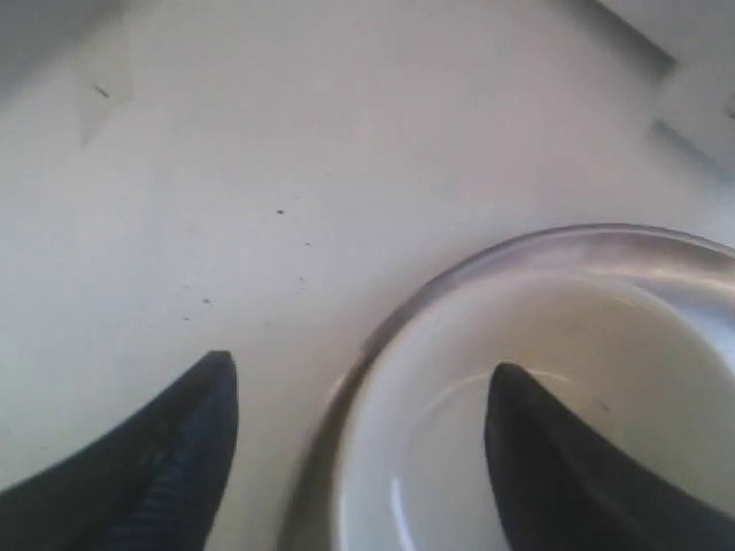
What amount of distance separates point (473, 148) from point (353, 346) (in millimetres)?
101

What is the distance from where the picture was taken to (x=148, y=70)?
0.242m

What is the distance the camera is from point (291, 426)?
19.8 centimetres

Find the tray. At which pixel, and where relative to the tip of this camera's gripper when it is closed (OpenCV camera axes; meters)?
(689, 288), offset (0.116, -0.018, 0.083)

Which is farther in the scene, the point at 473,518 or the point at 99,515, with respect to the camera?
the point at 473,518

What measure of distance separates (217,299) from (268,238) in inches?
1.20

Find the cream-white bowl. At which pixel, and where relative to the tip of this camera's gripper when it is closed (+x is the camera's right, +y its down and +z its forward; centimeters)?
[425,460], offset (2.0, 3.7, 6.5)

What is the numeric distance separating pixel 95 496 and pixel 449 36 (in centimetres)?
24.7

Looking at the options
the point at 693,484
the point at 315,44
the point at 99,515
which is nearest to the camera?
the point at 99,515

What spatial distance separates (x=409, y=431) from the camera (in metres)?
0.185

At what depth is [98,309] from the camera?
20.6cm

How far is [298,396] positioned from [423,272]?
0.067 metres

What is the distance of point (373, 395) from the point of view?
6.96 inches

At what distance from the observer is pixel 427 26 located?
0.266m

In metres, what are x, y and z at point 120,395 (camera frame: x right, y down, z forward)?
(-0.084, 0.050, 0.196)

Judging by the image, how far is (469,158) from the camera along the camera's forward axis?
24.2 centimetres

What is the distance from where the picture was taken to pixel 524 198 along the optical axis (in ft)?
0.777

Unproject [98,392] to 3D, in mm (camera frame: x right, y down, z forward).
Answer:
(-92, 49, 196)

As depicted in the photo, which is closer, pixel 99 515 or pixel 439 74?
pixel 99 515
